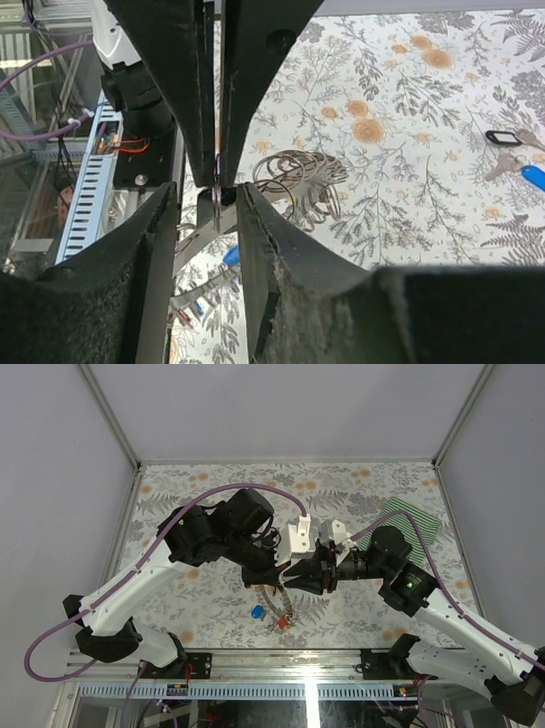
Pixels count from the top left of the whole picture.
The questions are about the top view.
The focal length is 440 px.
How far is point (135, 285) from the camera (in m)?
0.074
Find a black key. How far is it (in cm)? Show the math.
Pixel: (504, 139)
Edges: (485, 137), (520, 140)
Size in pixels = sqrt((520 - 485)^2 + (140 - 137)^2) = 35 px
Physical size ≈ 4.1 cm
Distance = focal length * physical size / size in pixels = 440 * 4.1 / 35 = 51.5 cm
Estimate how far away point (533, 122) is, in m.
0.549
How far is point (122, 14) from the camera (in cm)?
9.5
